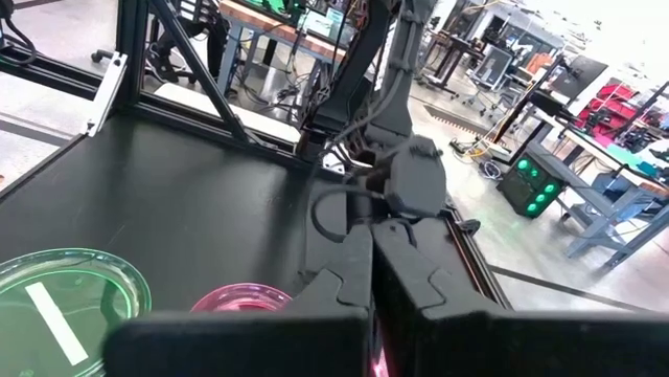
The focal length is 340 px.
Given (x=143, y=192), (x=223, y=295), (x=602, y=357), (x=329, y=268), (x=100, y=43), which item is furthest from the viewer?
(x=100, y=43)

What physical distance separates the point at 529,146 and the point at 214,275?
3738 mm

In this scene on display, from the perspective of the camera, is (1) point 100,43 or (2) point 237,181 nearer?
(2) point 237,181

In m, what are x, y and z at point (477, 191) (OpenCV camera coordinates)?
(1.369, 0.048, 3.212)

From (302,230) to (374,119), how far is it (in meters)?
0.249

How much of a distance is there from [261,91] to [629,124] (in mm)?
3279

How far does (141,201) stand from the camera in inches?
18.87

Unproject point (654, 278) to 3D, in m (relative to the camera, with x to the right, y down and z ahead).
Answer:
(3.124, 0.893, 3.262)

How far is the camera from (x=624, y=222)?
9.711 ft

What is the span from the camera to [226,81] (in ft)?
6.002

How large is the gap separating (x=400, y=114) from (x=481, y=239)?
2401 millimetres

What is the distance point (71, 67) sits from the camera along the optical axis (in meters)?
0.644

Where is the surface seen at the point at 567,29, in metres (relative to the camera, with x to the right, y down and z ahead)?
(2.965, -1.975, 4.249)

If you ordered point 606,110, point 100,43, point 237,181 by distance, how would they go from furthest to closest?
1. point 606,110
2. point 100,43
3. point 237,181

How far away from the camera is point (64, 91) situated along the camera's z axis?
60.8cm

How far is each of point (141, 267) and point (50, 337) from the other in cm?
10.6

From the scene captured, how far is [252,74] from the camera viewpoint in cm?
295.9

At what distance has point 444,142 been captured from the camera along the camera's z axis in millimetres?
3905

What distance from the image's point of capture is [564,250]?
2.944 meters

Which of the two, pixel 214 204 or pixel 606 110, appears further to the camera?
pixel 606 110

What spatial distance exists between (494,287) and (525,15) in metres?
5.080

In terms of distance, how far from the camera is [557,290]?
7.803 ft

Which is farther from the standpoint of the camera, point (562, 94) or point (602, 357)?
point (562, 94)
